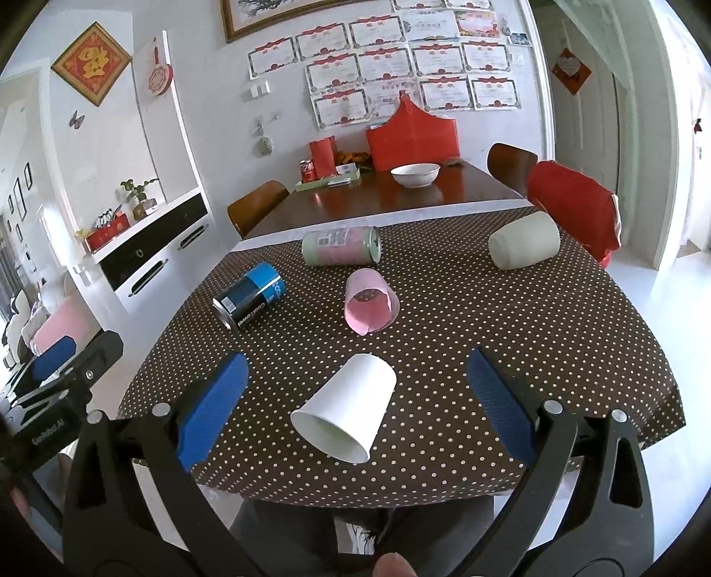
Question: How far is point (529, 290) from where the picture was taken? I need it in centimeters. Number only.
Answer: 34.4

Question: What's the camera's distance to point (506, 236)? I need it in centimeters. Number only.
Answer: 36.8

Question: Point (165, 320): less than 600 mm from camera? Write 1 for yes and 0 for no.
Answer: 0

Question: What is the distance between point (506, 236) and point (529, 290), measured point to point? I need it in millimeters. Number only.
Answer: 88

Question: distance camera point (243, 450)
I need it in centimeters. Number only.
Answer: 23.3

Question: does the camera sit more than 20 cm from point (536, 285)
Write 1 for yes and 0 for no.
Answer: 1

